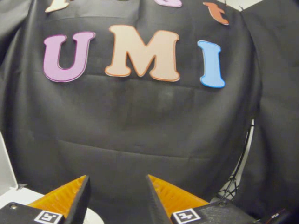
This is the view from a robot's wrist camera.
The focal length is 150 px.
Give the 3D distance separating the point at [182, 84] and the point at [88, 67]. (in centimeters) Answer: It's about 43.0 centimeters.
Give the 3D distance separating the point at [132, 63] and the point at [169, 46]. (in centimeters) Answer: It's about 20.4 centimeters.
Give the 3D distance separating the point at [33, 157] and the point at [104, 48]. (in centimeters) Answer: It's about 69.7 centimeters.
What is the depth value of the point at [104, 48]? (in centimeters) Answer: Roughly 60.3 centimeters.
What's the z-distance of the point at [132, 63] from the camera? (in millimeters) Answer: The depth is 622 millimeters.
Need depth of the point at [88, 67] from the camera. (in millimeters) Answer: It's about 596 millimeters away.
